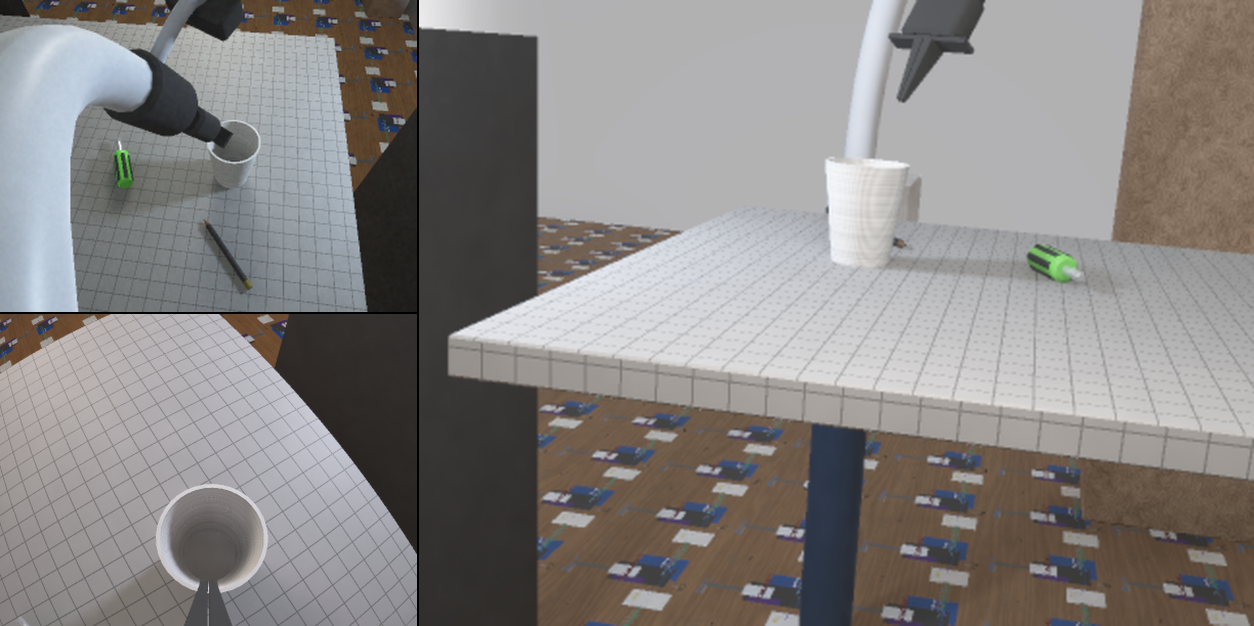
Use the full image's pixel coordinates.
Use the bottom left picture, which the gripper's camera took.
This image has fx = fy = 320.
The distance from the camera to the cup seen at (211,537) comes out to 327 millimetres.
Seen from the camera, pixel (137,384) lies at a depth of 411 millimetres.
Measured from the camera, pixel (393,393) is 585 millimetres away.
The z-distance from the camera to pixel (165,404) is 398 millimetres.
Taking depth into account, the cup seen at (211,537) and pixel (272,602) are 93 millimetres apart.
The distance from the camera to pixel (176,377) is 416 millimetres.
